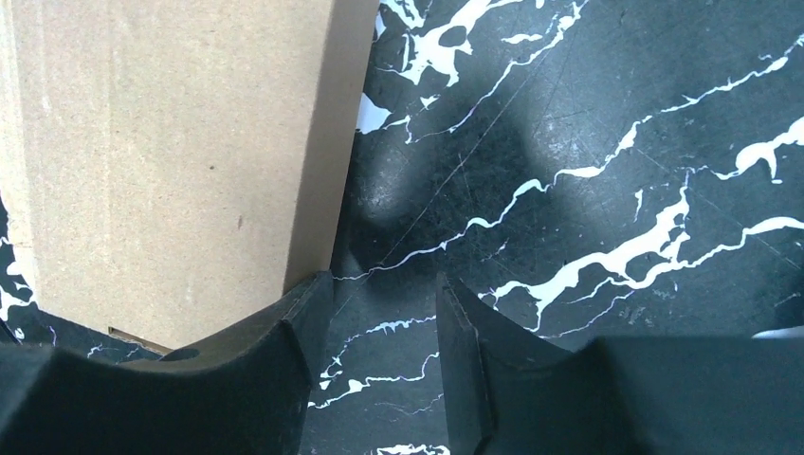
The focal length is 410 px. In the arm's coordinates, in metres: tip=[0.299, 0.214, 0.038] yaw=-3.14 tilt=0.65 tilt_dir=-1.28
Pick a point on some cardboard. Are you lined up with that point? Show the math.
Cardboard: pixel (179, 108)
Where the gripper would land if it went straight down: (393, 261)
Offset right in the picture: about -0.047 m
Offset up in the picture: about 0.059 m
Picture right, in the arm's axes = (cos(yaw), sin(yaw)) = (cos(-3.14), sin(-3.14)) = (-1.000, -0.002)
Picture up, in the arm's axes = (-sin(yaw), cos(yaw)) = (0.002, -1.000)
Move = offset right * picture right + offset up * picture up = -0.047 * (-1.000, -0.002) + 0.059 * (0.002, -1.000) = (0.047, -0.059) m
Goal = tip + move = (0.299, 0.214) + (0.047, -0.059) = (0.346, 0.155) m
Distance to move = sqrt(0.047^2 + (-0.059)^2) = 0.075 m
Lined up (within 0.02 m)? 0.075 >= 0.02, so no
